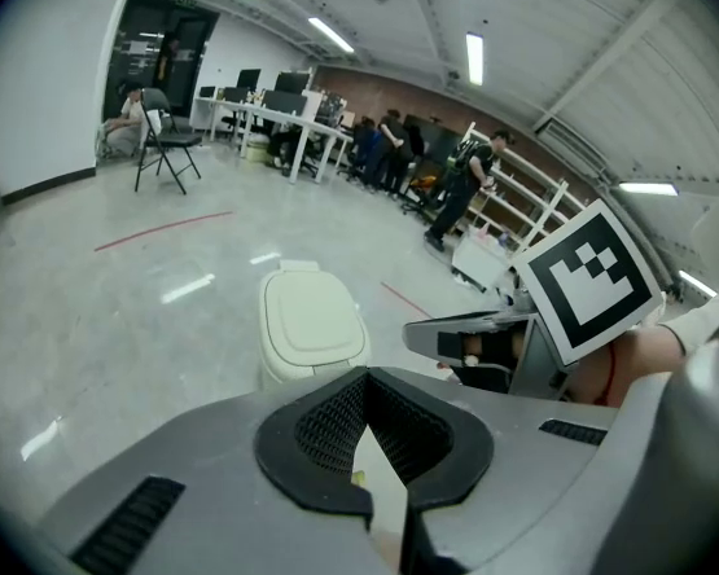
Input: Which is farther from the spot the photo was taken from, the point at (517, 200) or the point at (305, 112)?
Output: The point at (517, 200)
Input: Can you tell how much farther the camera is from the point at (438, 132) than from the point at (305, 311)?
Output: 2.46 m
Input: distance camera the point at (400, 216)
Output: 2.71 m
Input: What depth would a depth sensor at the camera report for the point at (411, 136)?
Output: 3.07 m
Input: Between the point at (305, 311) and the point at (438, 132), what's the distance?
Output: 4.11 m
